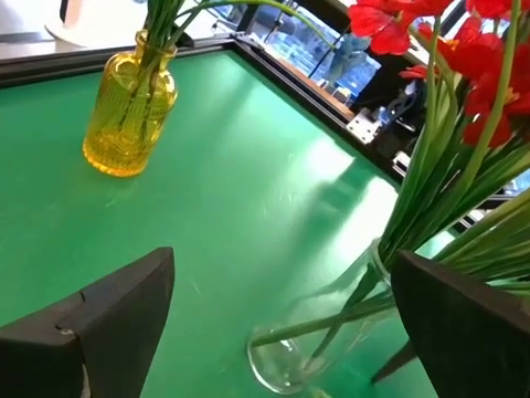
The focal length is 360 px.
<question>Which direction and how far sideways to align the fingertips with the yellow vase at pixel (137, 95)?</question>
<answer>3.7 in to the left</answer>
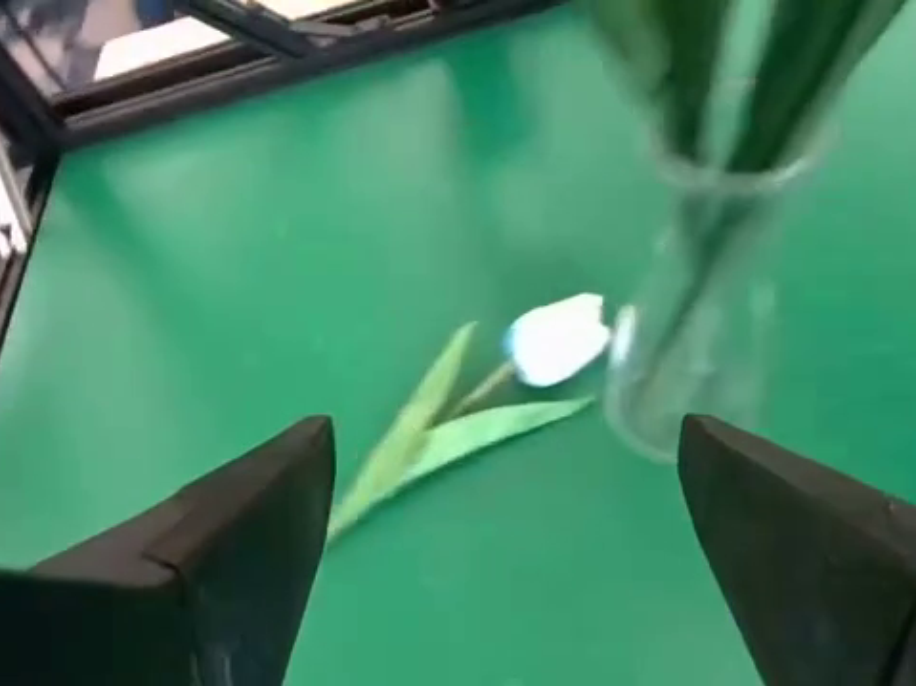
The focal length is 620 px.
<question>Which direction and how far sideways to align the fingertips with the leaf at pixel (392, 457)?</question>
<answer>1.3 in to the left</answer>
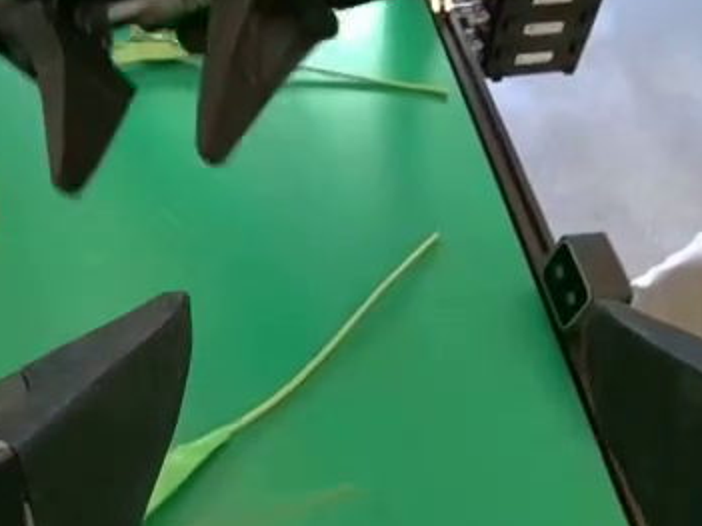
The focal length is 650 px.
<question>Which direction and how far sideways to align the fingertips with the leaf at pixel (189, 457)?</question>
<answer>3.1 in to the left</answer>
